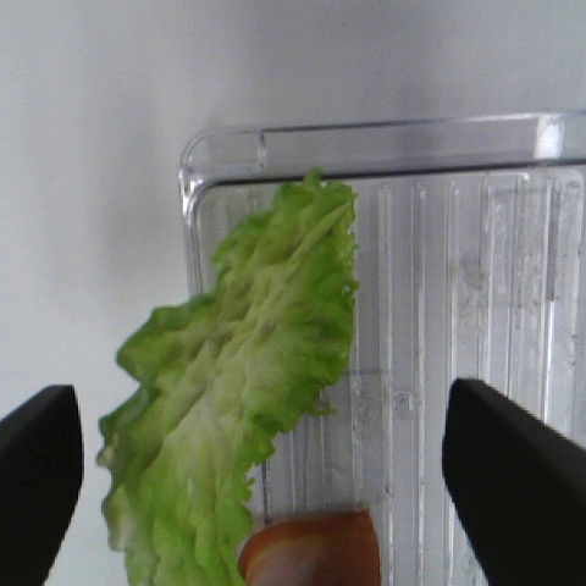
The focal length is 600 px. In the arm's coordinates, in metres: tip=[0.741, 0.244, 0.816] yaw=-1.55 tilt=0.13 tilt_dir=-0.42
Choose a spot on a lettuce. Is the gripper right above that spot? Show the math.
Lettuce: at (230, 365)
Spot straight below the gripper: (250, 347)
Error right in the image ≈ -0.006 m
Error up in the image ≈ -0.004 m
Image right, in the arm's axes = (cos(yaw), sin(yaw)) = (cos(-1.55), sin(-1.55)) = (0.021, -1.000)
Image up, in the arm's axes = (-sin(yaw), cos(yaw)) = (1.000, 0.021)
Move = error right × image right + error up × image up = -0.006 × (0.021, -1.000) + (-0.004) × (1.000, 0.021) = (-0.004, 0.006) m
Goal = tip + move = (0.741, 0.244) + (-0.004, 0.006) = (0.737, 0.250) m
Length of the move = √((-0.004)² + 0.006²) = 0.007 m
Lined up (within 0.02 m)? 0.007 < 0.02, so yes
